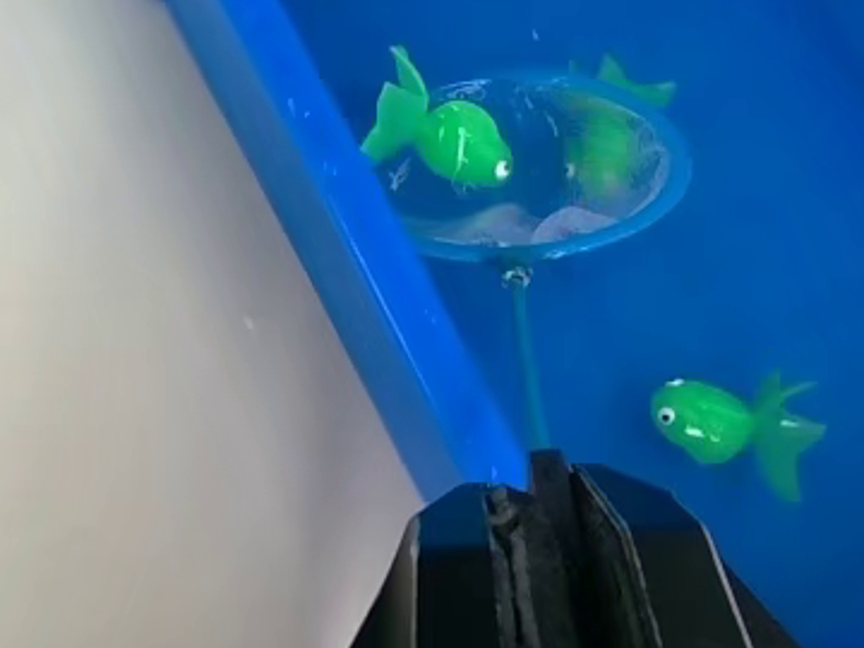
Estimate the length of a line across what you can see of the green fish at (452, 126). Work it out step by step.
Physical span ≈ 3.1 cm
Opposite edges: (378, 101), (505, 144)
Span in pixels = √((505 − 378)² + (144 − 101)²) = 134 px
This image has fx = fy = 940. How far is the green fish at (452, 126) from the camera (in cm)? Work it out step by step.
Depth = focal length × physical span / span in pixels = 940 × 3.1 / 134 = 21.7 cm
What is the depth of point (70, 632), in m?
0.195
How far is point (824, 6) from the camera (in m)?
0.255
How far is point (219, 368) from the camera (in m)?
0.216
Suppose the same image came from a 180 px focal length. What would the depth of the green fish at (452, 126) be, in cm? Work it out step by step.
Depth = focal length × physical span / span in pixels = 180 × 3.1 / 134 = 4.2 cm
